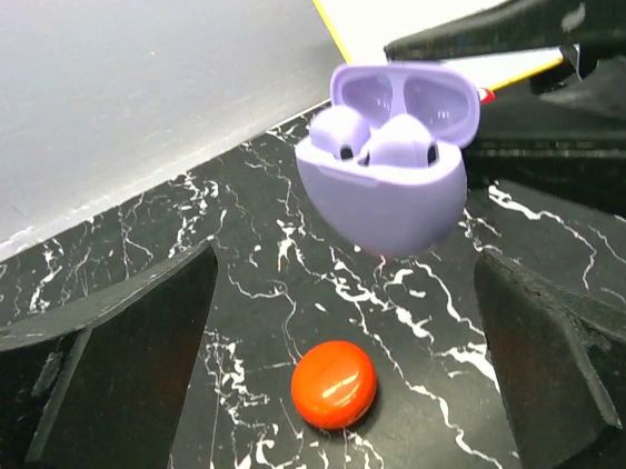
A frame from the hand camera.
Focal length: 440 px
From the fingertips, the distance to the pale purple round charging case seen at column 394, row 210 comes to 0.050 meters.
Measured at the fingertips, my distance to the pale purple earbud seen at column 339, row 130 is 0.053 meters.
